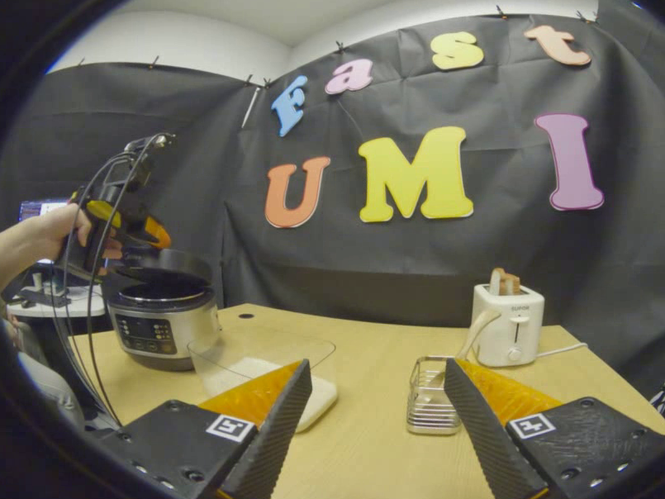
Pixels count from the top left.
Has the spot at pixel (230, 195) got more than 40in of space between it and the camera? Answer in JSON.
Answer: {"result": true}
Is the spot at pixel (573, 273) nearer the camera than the spot at pixel (238, 79) is? Answer in JSON.
Answer: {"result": true}
distance camera the spot at pixel (372, 235)
Use inches. Answer in JSON.
Answer: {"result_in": 33.7}
please estimate depth for the spot at pixel (338, 159)
Use inches. Answer in JSON.
Answer: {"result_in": 38.2}
depth from camera for the spot at pixel (296, 93)
Use inches. Answer in JSON.
Answer: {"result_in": 46.3}
Find the depth of the spot at pixel (482, 198). Use inches. Answer in JSON.
Answer: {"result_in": 25.8}
